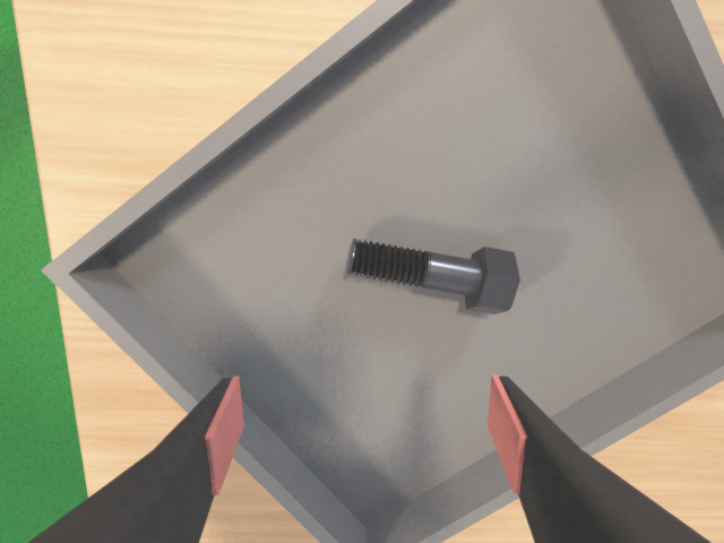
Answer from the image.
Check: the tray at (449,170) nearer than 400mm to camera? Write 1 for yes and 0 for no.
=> 1
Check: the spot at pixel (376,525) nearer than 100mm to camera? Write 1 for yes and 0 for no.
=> 0
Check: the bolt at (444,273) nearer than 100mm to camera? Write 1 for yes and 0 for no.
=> 0
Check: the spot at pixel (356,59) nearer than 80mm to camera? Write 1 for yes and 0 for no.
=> 0
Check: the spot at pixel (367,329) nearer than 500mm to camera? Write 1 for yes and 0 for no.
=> 1
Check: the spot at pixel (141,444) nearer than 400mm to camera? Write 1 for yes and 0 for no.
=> 1
